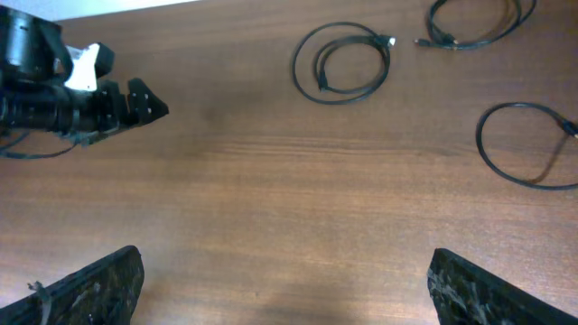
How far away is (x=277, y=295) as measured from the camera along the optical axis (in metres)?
0.45

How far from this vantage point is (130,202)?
0.57 meters

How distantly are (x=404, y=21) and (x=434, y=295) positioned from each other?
60.6 centimetres

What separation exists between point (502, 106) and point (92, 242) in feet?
2.52

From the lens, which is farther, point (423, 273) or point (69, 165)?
point (69, 165)

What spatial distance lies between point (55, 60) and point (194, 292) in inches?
14.96

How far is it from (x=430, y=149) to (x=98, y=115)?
0.49 m

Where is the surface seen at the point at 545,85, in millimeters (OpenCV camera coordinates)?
(419, -123, 469)

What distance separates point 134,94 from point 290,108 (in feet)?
0.88

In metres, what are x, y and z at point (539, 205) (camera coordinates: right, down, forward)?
(0.360, 0.063, 0.413)

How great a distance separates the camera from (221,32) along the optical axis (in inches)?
26.64

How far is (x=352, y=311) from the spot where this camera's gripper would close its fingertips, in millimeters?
384

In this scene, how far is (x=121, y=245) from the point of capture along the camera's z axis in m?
0.54

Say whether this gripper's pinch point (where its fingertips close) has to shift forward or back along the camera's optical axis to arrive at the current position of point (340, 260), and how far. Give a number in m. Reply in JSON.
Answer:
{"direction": "forward", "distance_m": 0.353}

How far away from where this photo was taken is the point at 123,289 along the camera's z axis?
8.4 cm

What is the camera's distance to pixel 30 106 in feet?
1.02

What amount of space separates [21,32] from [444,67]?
59.5cm

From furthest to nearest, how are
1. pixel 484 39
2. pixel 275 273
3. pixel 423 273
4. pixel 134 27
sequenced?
1. pixel 134 27
2. pixel 484 39
3. pixel 275 273
4. pixel 423 273

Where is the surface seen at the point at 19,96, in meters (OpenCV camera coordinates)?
(-0.277, -0.068, 0.301)

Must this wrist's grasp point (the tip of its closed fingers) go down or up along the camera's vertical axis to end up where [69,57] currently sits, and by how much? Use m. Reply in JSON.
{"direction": "up", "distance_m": 0.162}

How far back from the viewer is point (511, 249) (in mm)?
402

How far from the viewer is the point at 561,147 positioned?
43.3 cm

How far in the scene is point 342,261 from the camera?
0.45 m

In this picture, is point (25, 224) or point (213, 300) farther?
point (25, 224)

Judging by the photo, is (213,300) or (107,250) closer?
(213,300)

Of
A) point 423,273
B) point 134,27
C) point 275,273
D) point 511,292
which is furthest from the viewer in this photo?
point 134,27

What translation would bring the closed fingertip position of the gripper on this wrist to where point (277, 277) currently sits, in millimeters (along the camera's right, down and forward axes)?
(-14, 148, 364)
